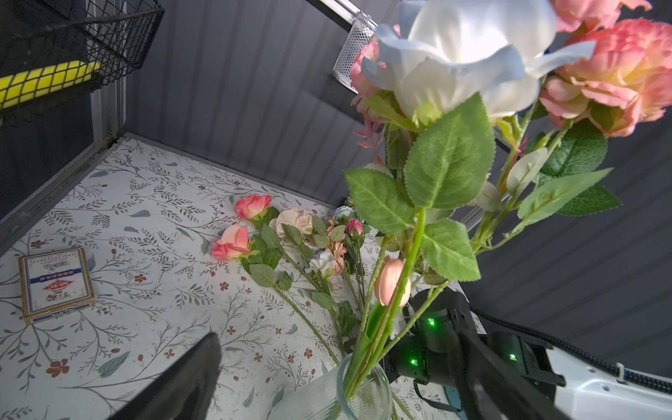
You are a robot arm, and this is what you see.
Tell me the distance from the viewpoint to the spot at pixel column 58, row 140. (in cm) 45
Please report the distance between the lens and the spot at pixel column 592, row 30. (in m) 0.15
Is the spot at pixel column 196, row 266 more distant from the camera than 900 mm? no
